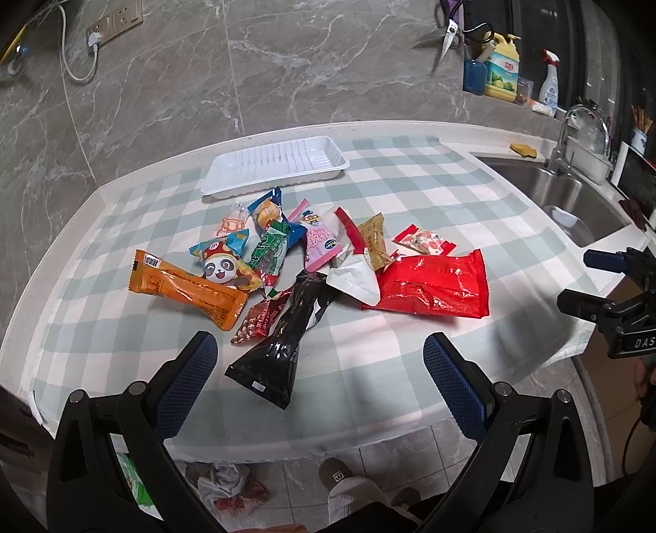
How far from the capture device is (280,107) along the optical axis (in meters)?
0.569

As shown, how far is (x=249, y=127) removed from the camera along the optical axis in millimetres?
581

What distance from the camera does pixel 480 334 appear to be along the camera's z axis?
0.727 ft

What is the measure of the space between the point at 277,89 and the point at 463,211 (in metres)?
0.534

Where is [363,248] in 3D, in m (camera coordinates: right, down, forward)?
(0.041, -0.020, 0.254)

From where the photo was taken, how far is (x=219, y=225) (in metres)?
0.367

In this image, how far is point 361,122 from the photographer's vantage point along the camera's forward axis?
24.71 inches

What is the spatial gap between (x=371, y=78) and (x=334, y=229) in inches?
22.14

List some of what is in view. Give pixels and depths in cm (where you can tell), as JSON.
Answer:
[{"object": "panda packet", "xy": [223, 267], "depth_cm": 25.7}, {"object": "black pouch", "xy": [283, 341], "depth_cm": 19.7}, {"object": "large red bag", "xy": [434, 287], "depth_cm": 21.7}, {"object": "empty white tray", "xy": [277, 164], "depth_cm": 53.1}, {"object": "marble wall", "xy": [410, 89], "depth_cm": 58.0}, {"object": "slipper", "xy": [332, 471]}]

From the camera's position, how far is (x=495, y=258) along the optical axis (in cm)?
29.3

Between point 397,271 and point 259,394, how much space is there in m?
0.170

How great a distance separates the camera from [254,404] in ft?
0.629

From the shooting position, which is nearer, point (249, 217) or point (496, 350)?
point (496, 350)

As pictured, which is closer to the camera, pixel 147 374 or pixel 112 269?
pixel 147 374

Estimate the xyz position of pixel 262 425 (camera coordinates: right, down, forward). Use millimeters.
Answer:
(-50, 131, 179)

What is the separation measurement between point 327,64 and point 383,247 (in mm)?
568

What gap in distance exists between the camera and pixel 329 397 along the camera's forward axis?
7.70 inches
